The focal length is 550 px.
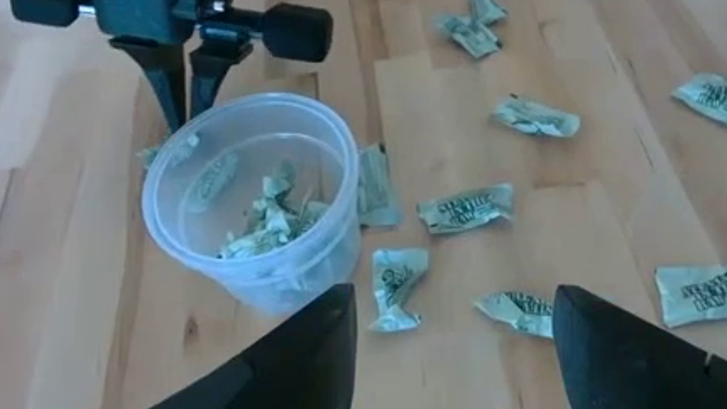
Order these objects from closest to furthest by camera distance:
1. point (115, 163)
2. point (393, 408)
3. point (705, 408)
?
point (705, 408)
point (393, 408)
point (115, 163)

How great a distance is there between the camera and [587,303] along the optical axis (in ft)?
0.303

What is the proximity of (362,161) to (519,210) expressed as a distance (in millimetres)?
106

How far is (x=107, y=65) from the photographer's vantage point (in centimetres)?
47.3

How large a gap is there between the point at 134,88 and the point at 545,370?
0.372 metres

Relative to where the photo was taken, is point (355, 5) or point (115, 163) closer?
point (115, 163)

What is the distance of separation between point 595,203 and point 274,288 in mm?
195

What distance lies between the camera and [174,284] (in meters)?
0.342

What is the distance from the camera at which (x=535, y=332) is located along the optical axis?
0.280 metres

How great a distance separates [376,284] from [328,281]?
28mm

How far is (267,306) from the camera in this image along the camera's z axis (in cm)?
30.9

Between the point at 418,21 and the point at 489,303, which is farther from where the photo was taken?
the point at 418,21

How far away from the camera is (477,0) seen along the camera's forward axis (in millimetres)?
435

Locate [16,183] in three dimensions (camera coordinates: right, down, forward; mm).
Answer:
(-249, -15, 413)

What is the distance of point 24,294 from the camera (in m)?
0.357

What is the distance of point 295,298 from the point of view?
30.2 cm

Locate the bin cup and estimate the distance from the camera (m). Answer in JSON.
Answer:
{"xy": [251, 200], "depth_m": 0.335}

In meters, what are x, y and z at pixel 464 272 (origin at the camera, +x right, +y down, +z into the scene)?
(0.058, 0.040, 0.313)
